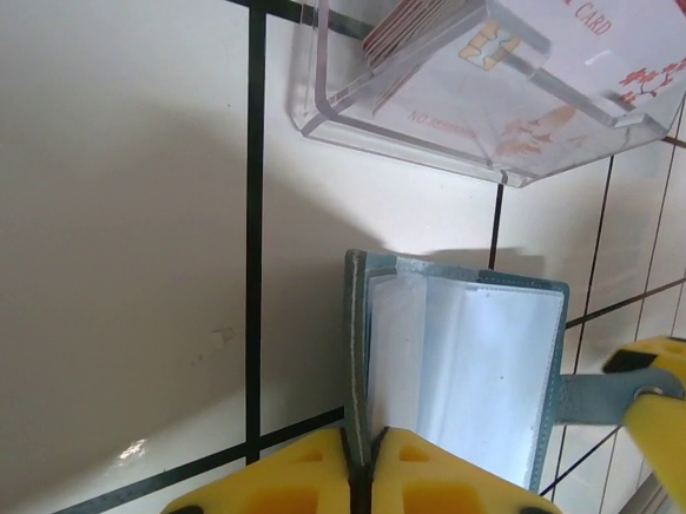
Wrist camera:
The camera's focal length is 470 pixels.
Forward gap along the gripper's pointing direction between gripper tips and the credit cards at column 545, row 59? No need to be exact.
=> Roughly 5 cm
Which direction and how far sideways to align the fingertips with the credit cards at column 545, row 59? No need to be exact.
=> Right by 4 cm
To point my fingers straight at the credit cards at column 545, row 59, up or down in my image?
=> Up
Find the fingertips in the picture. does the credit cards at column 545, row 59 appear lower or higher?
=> Higher
